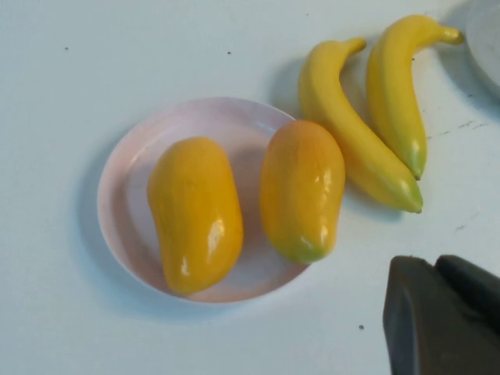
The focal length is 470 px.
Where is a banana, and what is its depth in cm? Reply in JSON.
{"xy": [376, 169], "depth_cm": 35.4}
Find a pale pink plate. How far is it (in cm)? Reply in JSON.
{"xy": [240, 124], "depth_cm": 41.0}
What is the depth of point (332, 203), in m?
0.309
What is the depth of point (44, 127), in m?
0.414
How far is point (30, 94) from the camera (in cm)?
43.1
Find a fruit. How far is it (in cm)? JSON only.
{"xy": [193, 201], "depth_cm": 31.4}
